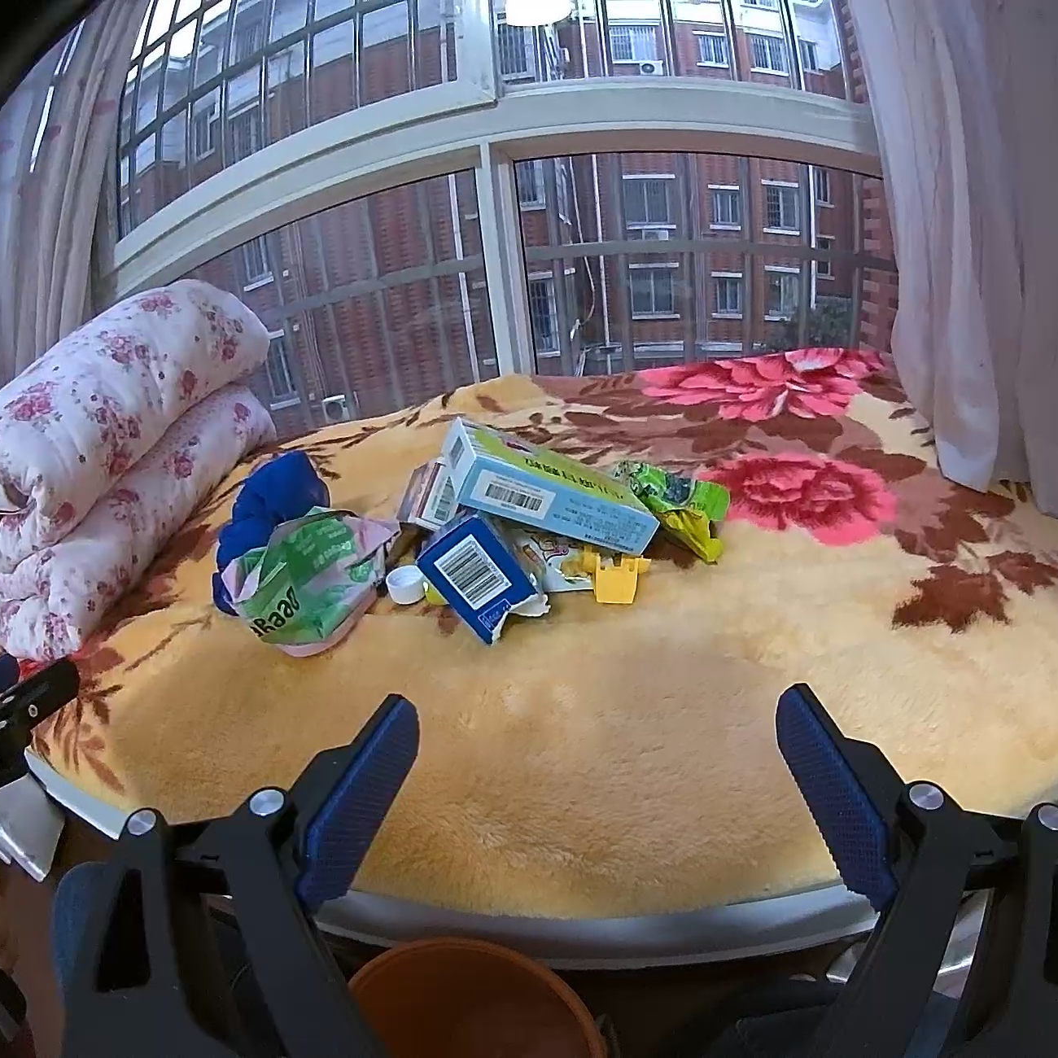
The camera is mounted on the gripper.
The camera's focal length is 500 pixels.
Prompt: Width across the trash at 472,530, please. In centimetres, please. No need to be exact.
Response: About 6 cm, judging by the image.

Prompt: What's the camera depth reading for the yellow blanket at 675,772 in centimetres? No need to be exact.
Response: Maybe 21 cm.

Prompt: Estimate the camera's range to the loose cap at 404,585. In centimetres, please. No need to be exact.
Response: Around 35 cm.

